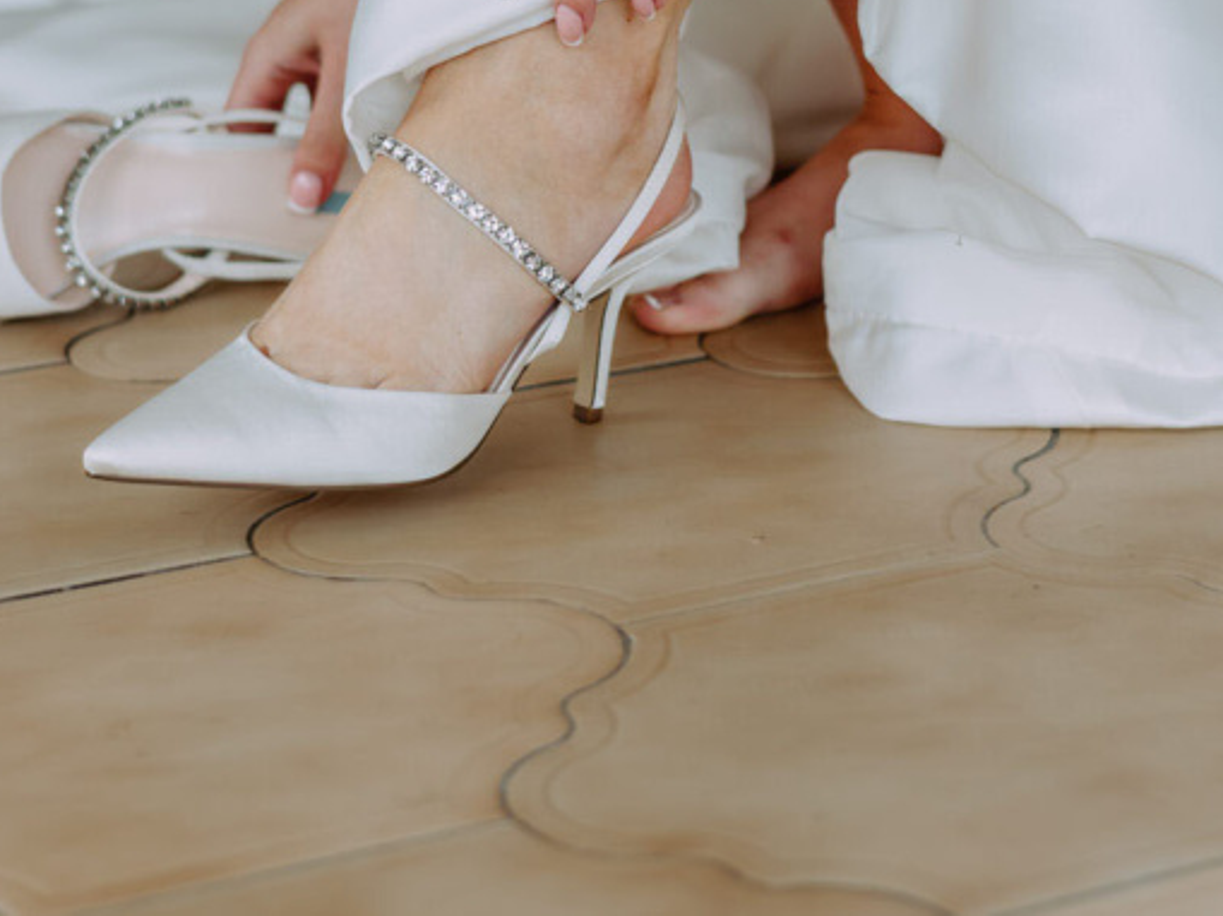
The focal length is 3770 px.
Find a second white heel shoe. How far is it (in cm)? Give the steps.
Position in the image: (380, 424)
Opposite edges: (90, 474), (695, 207)
Apparent size = √((695 - 90)² + (474 - 207)²) = 661 px
True size ≈ 22.0 cm
Distance = focal length × true size / apparent size = 3770 × 22.0 / 661 = 125.5 cm
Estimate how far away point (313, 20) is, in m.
1.51
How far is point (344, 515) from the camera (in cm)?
129.9
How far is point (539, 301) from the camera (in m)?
1.30
